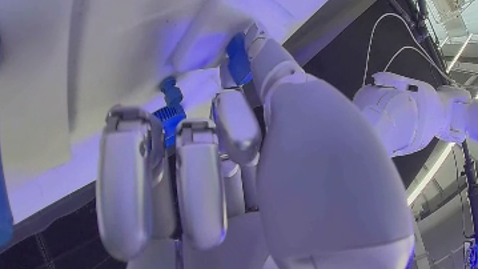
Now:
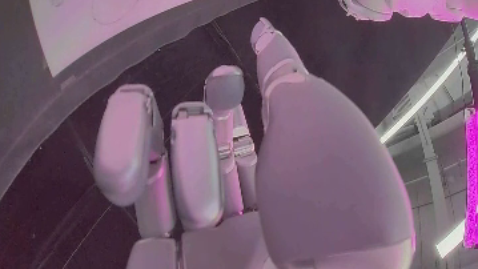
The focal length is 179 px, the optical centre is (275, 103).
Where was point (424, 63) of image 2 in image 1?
[414, 169]
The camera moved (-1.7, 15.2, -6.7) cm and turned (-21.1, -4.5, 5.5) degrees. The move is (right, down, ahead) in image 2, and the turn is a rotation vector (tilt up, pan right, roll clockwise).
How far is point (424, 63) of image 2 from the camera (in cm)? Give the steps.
In image 1: (414, 169)
Lens distortion: too large to triangulate
Depth by eye ≈ 110.9 cm
